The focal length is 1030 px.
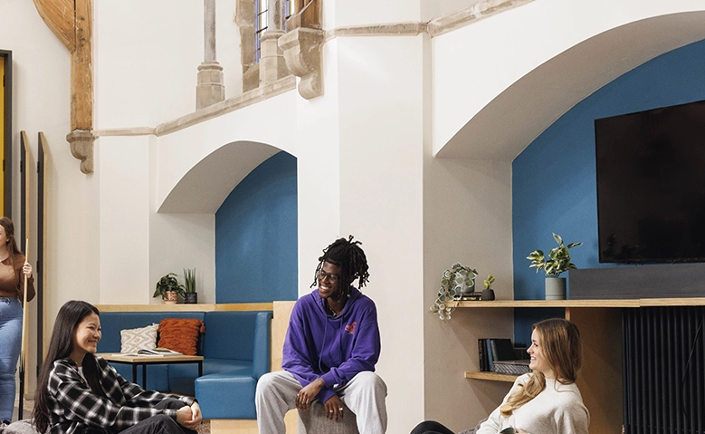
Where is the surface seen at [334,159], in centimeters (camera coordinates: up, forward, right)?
(38, 678, -12)

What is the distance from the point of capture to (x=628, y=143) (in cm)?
611

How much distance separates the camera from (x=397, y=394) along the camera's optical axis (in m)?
6.59

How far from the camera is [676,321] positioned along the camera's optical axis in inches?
224

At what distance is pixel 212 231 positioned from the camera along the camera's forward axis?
10166mm

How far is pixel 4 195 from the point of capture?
9.76 meters

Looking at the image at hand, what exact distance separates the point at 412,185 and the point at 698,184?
181 cm

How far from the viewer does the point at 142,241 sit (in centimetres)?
984

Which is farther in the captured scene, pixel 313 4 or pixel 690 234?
pixel 313 4

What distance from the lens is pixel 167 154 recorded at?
384 inches

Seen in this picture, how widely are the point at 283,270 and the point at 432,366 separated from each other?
8.87ft

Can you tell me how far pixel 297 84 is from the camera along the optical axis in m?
7.55

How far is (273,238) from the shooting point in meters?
9.22

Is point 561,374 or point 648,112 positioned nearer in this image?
point 561,374

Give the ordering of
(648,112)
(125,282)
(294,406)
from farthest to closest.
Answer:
1. (125,282)
2. (648,112)
3. (294,406)

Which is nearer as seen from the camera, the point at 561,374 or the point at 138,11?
the point at 561,374

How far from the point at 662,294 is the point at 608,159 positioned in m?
1.05

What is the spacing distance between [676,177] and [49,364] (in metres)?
3.69

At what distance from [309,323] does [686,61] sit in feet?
8.72

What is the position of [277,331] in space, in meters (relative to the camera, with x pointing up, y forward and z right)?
(-0.82, 7.29, -0.54)

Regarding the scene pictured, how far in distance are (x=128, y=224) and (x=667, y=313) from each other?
5667mm

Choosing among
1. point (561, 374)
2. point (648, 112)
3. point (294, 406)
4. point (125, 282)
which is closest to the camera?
point (561, 374)

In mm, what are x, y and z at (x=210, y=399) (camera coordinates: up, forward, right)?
(-1272, 7087, -993)
